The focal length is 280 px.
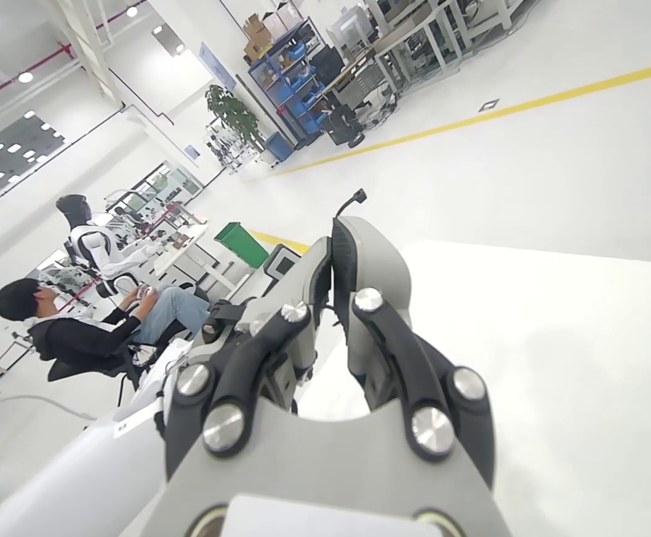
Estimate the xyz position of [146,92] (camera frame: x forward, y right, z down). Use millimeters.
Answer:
(5560, -3885, -3829)

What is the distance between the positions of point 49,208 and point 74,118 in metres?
1.946

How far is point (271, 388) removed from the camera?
3.18 inches

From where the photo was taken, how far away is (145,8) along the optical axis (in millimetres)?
5074

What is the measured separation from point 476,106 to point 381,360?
272.6cm

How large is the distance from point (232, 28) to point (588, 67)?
531.3 centimetres

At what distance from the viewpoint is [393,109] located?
3.331 m

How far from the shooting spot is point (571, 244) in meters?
1.020

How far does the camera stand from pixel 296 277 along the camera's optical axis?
108mm

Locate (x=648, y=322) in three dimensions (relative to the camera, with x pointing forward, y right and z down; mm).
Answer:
(270, 315, 50)

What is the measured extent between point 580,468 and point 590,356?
101 millimetres

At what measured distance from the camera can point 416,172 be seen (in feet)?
6.734

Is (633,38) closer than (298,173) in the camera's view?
Yes

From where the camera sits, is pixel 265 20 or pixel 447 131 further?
pixel 265 20

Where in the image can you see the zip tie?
(353,202)

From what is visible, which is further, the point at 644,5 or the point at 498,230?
the point at 644,5

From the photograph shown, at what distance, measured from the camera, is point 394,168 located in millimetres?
2320

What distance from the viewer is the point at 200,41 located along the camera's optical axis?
4381mm
